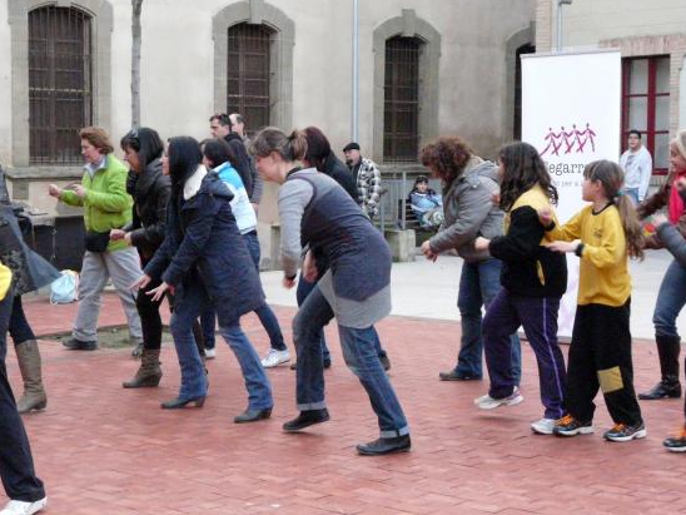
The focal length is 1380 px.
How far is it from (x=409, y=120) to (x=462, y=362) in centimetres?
1538

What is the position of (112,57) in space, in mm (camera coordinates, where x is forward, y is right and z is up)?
(19338, -3242, 2812)

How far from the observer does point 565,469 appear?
269 inches

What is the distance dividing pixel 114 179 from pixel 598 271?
14.5ft

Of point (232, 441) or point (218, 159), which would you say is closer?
point (232, 441)

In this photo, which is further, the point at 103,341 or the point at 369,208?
the point at 369,208

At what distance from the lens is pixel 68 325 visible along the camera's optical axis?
1241cm

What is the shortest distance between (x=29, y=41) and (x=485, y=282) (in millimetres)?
11221

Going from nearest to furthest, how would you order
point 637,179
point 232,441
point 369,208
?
1. point 232,441
2. point 369,208
3. point 637,179

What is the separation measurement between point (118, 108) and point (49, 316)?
7.04m

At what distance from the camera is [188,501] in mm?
6195

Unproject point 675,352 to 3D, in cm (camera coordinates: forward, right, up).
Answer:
(869, 209, -60)

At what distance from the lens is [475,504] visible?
6157mm

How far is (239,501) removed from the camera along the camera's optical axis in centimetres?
620

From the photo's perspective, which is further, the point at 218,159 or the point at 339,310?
the point at 218,159

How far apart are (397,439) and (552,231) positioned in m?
1.44

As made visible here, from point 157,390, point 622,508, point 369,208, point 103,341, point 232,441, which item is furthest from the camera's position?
point 369,208

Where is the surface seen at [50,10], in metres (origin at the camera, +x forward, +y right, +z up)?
(18.72, -3.97, 3.35)

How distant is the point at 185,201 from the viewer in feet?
26.8

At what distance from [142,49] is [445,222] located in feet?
37.8

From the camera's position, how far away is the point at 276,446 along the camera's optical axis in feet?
24.1

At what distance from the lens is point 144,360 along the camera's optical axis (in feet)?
30.0

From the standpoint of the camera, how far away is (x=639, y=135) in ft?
64.2
